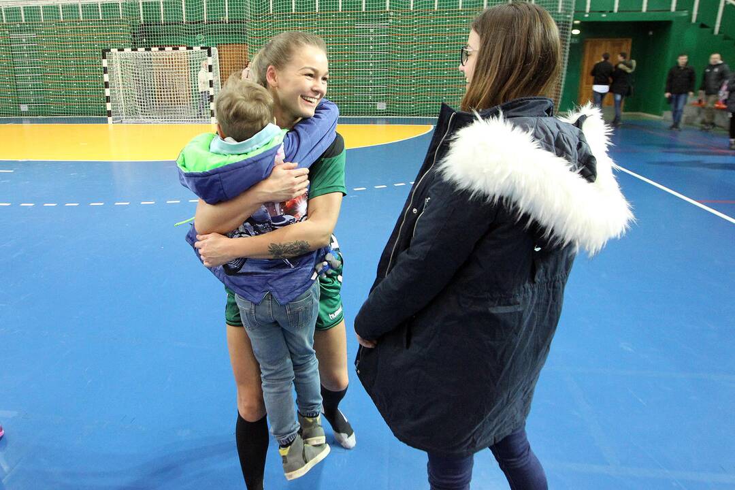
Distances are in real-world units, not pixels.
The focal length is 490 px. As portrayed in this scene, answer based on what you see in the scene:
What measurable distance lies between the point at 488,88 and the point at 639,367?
203 cm

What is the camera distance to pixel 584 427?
82.7 inches

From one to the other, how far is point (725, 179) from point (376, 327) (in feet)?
23.9

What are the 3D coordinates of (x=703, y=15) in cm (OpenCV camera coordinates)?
(909, -622, 1316)

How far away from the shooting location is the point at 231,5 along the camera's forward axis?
13.9 metres

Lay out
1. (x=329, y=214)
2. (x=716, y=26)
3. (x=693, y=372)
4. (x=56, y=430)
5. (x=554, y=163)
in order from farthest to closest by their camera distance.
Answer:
(x=716, y=26), (x=693, y=372), (x=56, y=430), (x=329, y=214), (x=554, y=163)

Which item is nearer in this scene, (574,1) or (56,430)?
(56,430)

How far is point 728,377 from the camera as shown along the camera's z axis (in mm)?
2418

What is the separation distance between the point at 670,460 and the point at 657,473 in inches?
4.2

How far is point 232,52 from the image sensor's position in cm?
1473

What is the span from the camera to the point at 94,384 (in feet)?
7.77

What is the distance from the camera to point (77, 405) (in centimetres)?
222

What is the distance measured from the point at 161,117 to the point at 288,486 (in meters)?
13.6

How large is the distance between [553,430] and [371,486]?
84cm

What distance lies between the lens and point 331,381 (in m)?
1.93

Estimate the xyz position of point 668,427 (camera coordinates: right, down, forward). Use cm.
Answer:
(129, 78, 208)

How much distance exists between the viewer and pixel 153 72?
44.5 feet

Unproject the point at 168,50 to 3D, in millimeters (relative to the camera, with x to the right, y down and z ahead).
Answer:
(-5144, -5021, 12555)

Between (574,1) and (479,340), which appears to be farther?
(574,1)

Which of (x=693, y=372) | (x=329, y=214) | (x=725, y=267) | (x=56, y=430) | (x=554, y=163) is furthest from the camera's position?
(x=725, y=267)

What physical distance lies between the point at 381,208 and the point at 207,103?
996cm

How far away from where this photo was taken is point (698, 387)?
234 cm

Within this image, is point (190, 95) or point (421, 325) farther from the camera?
point (190, 95)
